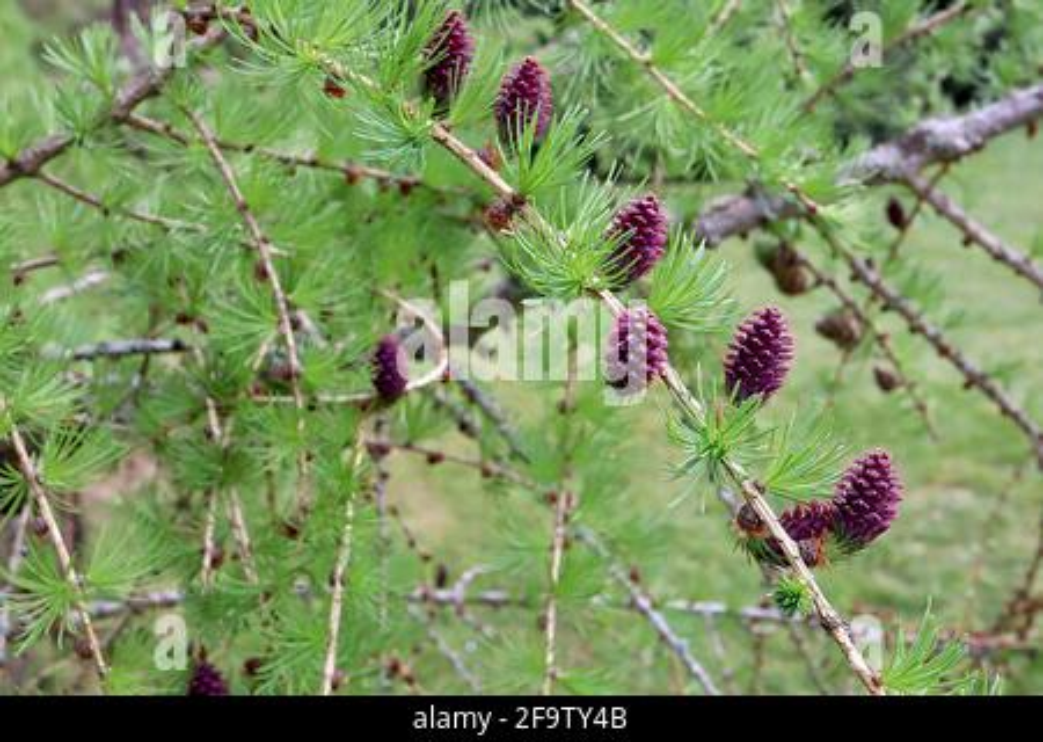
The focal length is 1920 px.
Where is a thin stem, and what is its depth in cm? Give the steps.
Position in the image: (272, 281)
Edge pixels: (198, 114), (309, 508)
Size in the image = sqrt((309 - 198)^2 + (508 - 114)^2) = 409 px
Actual size ≈ 13.0 cm
Depth = focal length * actual size / size in the image = 1920 * 13.0 / 409 = 61.0 cm
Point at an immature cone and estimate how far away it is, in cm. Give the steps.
Position in the image: (448, 59)
Edge pixels: (439, 105), (457, 10)
Size in the image = sqrt((457 - 439)^2 + (105 - 10)^2) = 97 px
Actual size ≈ 2.6 cm
Depth = focal length * actual size / size in the image = 1920 * 2.6 / 97 = 51.5 cm
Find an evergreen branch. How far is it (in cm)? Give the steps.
Position in the image: (675, 390)
Edge pixels: (337, 66), (879, 692)
Size in the image = sqrt((879 - 337)^2 + (692 - 66)^2) = 828 px
Actual size ≈ 18.9 cm
Depth = focal length * actual size / size in the image = 1920 * 18.9 / 828 = 43.8 cm
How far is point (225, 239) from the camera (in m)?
0.640
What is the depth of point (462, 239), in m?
0.731
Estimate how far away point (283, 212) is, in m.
0.654
